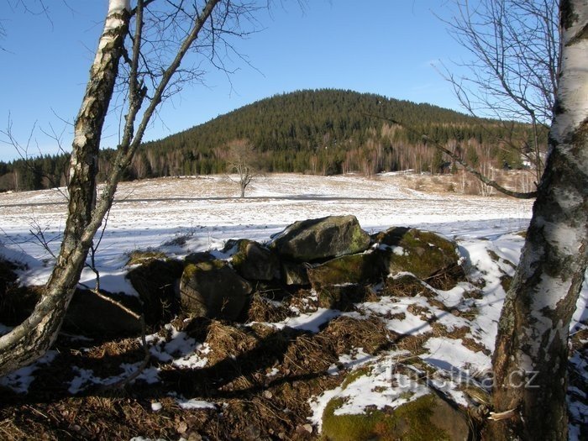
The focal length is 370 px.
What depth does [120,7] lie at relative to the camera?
277 cm

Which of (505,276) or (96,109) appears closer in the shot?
(96,109)

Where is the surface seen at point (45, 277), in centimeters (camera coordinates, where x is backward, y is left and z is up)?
(-378, 252, -58)

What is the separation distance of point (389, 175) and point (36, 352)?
248 feet

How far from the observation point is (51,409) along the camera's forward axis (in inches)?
111

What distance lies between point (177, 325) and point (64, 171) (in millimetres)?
1947

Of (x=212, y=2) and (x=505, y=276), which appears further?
(x=505, y=276)

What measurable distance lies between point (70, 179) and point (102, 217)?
0.54 meters

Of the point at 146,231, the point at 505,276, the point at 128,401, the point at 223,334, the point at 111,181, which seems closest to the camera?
the point at 111,181

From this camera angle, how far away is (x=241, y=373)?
3.57 meters

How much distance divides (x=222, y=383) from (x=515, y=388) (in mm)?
2393

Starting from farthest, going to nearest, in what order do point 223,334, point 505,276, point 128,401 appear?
1. point 505,276
2. point 223,334
3. point 128,401

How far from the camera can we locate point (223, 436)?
292 cm

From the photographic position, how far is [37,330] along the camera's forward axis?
8.64ft

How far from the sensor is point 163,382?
3.37 metres

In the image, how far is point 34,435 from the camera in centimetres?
256

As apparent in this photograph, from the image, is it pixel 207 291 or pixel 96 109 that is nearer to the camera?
pixel 96 109

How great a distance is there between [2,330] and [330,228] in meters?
3.90

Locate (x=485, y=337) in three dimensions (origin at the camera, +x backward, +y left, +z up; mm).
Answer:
(-4398, -2266, -1379)

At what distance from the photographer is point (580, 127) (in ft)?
7.60

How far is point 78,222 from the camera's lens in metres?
2.71

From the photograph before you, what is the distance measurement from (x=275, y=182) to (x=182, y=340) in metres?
53.0

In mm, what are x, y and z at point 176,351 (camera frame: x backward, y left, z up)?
(-3717, 1169, -1307)
